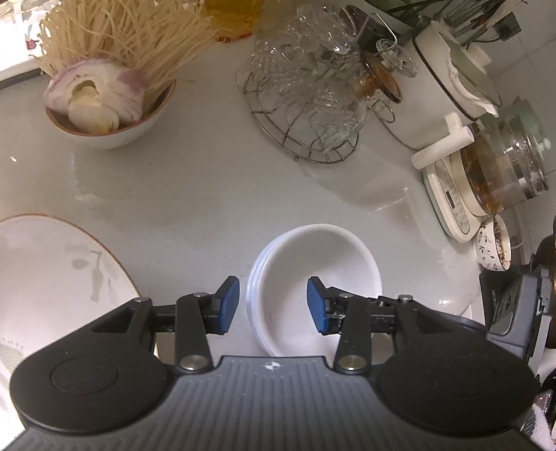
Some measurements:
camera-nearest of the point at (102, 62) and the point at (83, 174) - The point at (102, 62).
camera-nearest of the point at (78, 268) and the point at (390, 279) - The point at (78, 268).
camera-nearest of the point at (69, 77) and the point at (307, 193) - The point at (69, 77).
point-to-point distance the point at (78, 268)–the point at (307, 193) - 24.0cm.
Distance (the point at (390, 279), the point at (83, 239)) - 33.4cm.
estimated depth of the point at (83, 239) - 14.8cm.
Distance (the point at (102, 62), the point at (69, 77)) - 2.6cm.
